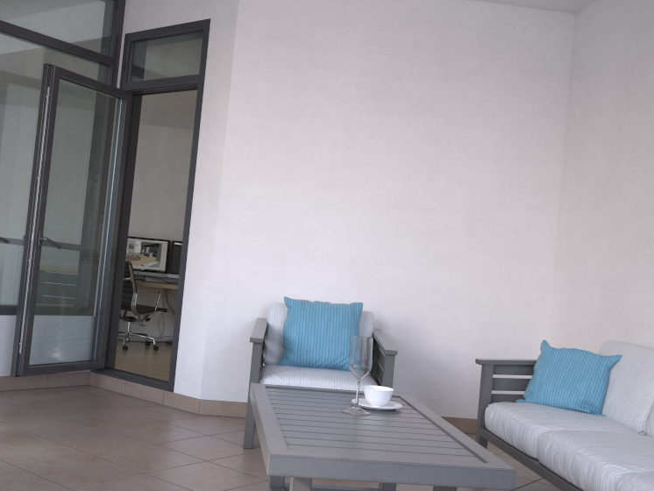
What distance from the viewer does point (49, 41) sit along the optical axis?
5.28 meters

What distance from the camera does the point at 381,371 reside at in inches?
181

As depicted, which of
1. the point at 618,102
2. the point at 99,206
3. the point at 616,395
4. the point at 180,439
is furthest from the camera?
the point at 99,206

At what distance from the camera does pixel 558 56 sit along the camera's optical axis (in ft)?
17.5

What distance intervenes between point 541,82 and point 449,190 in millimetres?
986

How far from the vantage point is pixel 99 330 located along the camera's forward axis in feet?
18.2

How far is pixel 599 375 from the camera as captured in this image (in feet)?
12.7

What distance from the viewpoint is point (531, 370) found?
419cm

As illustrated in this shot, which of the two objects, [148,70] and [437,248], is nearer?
[437,248]

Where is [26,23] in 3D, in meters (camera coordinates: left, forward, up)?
(2.01, 5.16, 1.49)

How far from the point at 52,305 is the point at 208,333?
110 centimetres

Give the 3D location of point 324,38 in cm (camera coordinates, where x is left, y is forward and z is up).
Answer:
(1, 511, 137)

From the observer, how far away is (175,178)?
973 cm

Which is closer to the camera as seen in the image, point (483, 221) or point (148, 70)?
point (483, 221)

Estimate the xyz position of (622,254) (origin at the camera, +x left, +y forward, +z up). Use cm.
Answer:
(-167, 443, -5)

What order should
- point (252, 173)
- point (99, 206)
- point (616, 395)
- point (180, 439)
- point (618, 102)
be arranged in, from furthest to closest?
point (99, 206), point (252, 173), point (618, 102), point (180, 439), point (616, 395)

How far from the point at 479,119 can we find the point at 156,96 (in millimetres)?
3885

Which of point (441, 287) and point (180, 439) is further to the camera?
point (441, 287)

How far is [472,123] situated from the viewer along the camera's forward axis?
17.2 ft

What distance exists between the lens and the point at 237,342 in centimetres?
499

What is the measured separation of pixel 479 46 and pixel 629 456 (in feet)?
10.4

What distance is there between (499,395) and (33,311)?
293 centimetres

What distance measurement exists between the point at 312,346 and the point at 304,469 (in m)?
2.39
